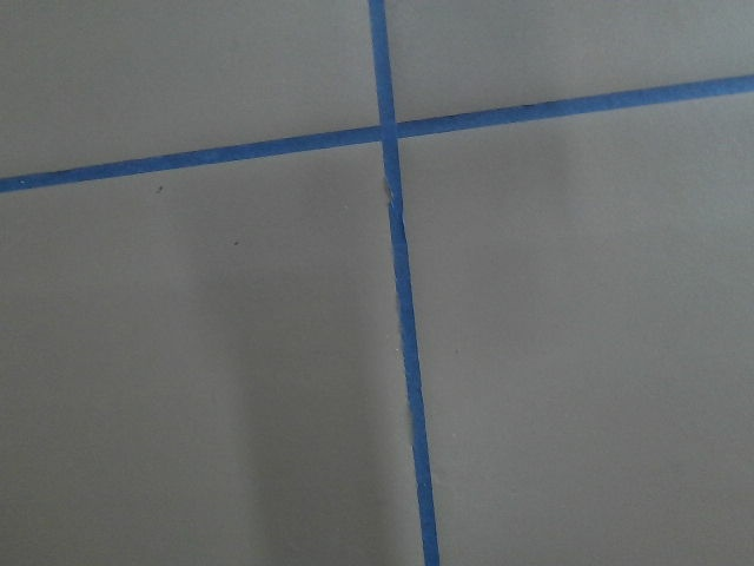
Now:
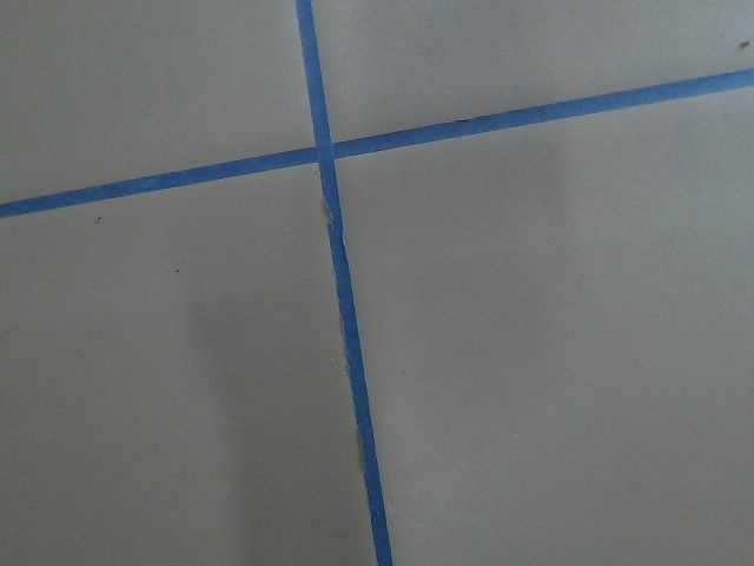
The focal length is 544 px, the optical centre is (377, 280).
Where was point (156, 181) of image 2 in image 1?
[218, 153]
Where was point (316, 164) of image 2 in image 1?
[379, 143]
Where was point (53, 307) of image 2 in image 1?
[113, 273]
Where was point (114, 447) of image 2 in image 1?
[170, 412]
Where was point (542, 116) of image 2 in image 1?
[607, 104]
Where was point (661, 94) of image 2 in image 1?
[727, 88]
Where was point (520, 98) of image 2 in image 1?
[586, 86]
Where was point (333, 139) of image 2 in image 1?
[398, 119]
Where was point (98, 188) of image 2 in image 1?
[160, 158]
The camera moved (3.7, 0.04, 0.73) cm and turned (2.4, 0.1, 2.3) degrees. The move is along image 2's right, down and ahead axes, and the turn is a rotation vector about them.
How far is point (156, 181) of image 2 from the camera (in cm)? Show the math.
In image 1: (218, 153)
Lens distortion: small
Corrected for the turn = (218, 153) rotated by (-2.4, -0.1, -2.3) degrees = (214, 183)
Shift in x = 214 - 156 = 58 px
Pixels from centre = 214 - 377 = -163 px
Depth = (focal length * move right - pixels from centre * move ahead) / shift = (544 * 3.7 - (-163) * 0.73) / 58 = (2012.8 - (-118.99)) / 58 = 2131.79 / 58 = 36.8 cm
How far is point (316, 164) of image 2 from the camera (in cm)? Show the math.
In image 1: (379, 143)
Lens distortion: small
Corrected for the turn = (379, 143) rotated by (-2.4, -0.1, -2.3) degrees = (373, 167)
Shift in x = 373 - 316 = 57 px
Pixels from centre = 373 - 377 = -4 px
Depth = (focal length * move right - pixels from centre * move ahead) / shift = (544 * 3.7 - (-4) * 0.73) / 57 = (2012.8 - (-2.92)) / 57 = 2015.72 / 57 = 35.4 cm
